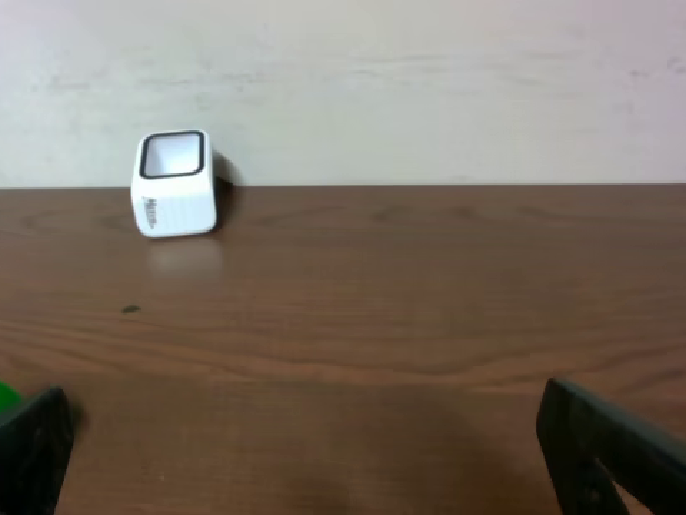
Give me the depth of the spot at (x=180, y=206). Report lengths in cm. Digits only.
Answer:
48.4
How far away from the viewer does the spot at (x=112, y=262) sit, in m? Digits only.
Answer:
0.458
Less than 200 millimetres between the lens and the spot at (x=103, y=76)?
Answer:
No.
